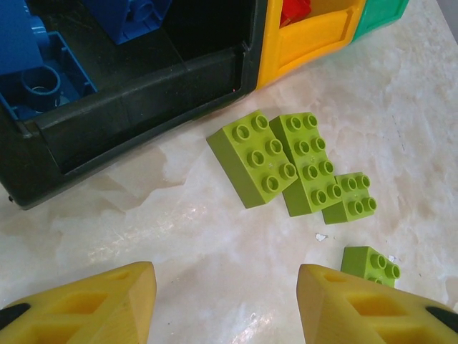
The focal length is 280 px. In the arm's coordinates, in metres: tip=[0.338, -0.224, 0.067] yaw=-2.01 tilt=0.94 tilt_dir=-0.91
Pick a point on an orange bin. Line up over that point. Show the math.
Orange bin: pixel (328, 29)
Going straight down, the gripper lands at: (169, 276)
Gap right in the picture ≈ 0.080 m
Gap up in the picture ≈ 0.157 m
Picture right, in the arm's axes = (cos(yaw), sin(yaw)) = (cos(-2.01), sin(-2.01)) = (-0.425, -0.905)
Picture up, in the arm's axes = (-sin(yaw), cos(yaw)) = (0.905, -0.425)
Move = gap right × picture right + gap up × picture up = 0.080 × (-0.425, -0.905) + 0.157 × (0.905, -0.425) = (0.108, -0.139) m
Target = tip + move = (0.338, -0.224) + (0.108, -0.139) = (0.446, -0.363) m
Distance to move = √(0.108² + (-0.139)²) = 0.176 m
Lined up to begin with (within 0.02 m)? 0.176 ≥ 0.02, so no
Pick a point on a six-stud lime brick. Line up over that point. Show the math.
Six-stud lime brick: pixel (247, 150)
Going straight down, the gripper lands at: (169, 276)
Gap right in the picture ≈ 0.032 m
Gap up in the picture ≈ 0.067 m
Picture right, in the arm's axes = (cos(yaw), sin(yaw)) = (cos(-2.01), sin(-2.01)) = (-0.425, -0.905)
Picture up, in the arm's axes = (-sin(yaw), cos(yaw)) = (0.905, -0.425)
Move = gap right × picture right + gap up × picture up = 0.032 × (-0.425, -0.905) + 0.067 × (0.905, -0.425) = (0.047, -0.057) m
Target = tip + move = (0.338, -0.224) + (0.047, -0.057) = (0.385, -0.281) m
Distance to move = √(0.047² + (-0.057)²) = 0.074 m
Lined up to begin with (within 0.02 m)? 0.074 ≥ 0.02, so no
